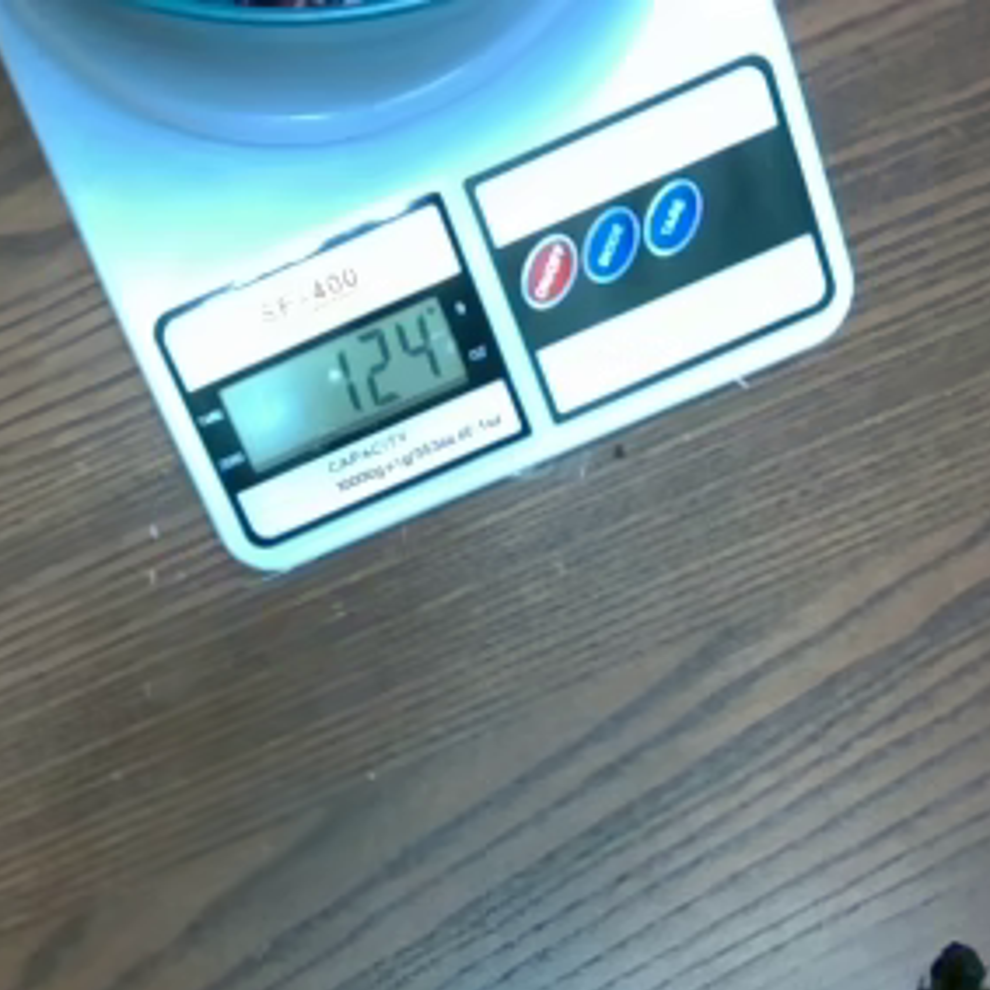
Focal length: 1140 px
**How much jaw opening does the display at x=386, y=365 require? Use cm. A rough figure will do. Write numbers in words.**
two centimetres

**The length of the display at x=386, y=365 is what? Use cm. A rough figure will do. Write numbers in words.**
five centimetres

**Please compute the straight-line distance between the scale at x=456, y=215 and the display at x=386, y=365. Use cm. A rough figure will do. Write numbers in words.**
four centimetres

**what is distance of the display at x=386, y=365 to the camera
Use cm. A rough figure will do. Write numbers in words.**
twenty-five centimetres

